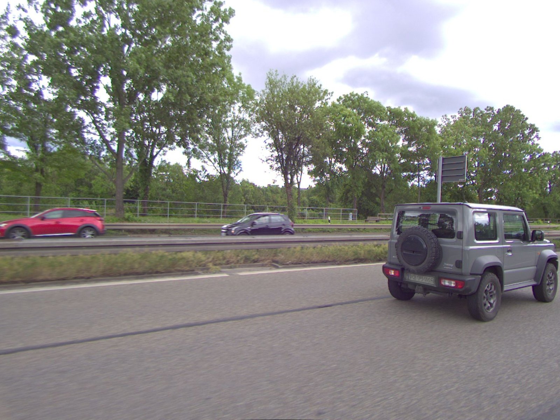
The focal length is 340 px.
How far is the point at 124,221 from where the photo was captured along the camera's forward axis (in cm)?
1673

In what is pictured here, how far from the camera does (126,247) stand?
26.4 ft

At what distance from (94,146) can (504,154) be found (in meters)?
53.7

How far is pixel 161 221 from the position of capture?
814 inches

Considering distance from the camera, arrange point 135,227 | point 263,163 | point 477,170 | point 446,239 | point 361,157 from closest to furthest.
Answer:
1. point 446,239
2. point 135,227
3. point 263,163
4. point 361,157
5. point 477,170

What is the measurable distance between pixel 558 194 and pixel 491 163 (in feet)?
97.5

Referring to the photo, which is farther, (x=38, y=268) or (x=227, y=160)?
(x=227, y=160)

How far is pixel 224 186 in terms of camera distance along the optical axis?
108ft

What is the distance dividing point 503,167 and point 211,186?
4355cm

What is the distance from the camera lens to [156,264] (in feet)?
26.2

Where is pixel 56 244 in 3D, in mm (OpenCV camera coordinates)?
(-4917, 732, 7627)

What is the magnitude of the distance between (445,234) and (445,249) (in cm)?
72

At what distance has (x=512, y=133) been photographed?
51188 mm

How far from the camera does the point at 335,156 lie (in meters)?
36.1

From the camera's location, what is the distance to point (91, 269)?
7.36 meters

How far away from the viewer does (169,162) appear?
2935 centimetres

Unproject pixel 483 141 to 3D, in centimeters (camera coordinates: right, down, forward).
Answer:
(3197, -1031, 5385)

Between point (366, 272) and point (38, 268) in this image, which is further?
point (38, 268)

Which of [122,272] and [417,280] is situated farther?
[122,272]

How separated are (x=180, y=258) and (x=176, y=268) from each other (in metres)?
0.27

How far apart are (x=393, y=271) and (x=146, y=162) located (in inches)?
1112

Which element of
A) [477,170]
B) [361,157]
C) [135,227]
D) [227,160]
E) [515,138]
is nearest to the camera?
[135,227]

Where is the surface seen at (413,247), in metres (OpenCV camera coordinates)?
(1.70, 0.46, 4.39)
